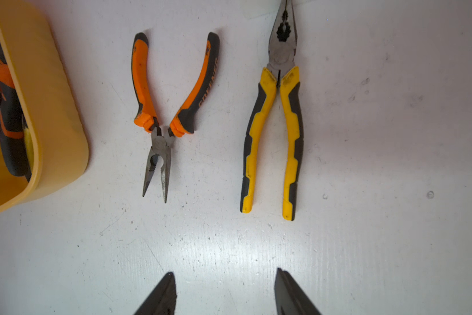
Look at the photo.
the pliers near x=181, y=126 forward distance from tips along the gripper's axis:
0.128 metres
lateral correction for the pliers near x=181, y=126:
left
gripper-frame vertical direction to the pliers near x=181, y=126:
up
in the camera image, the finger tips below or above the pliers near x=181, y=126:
below
